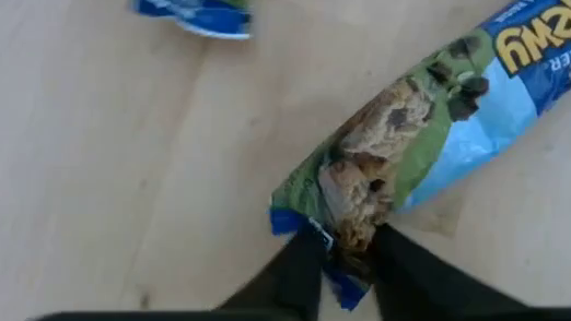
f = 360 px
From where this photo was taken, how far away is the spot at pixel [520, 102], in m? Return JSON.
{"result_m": 0.090}
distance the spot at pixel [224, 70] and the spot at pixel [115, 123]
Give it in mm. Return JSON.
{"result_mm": 41}
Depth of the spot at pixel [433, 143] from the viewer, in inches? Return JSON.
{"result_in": 3.6}
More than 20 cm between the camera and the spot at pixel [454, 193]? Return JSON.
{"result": false}
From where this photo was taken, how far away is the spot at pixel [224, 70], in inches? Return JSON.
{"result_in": 4.8}
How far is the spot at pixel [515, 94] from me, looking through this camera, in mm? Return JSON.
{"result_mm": 90}
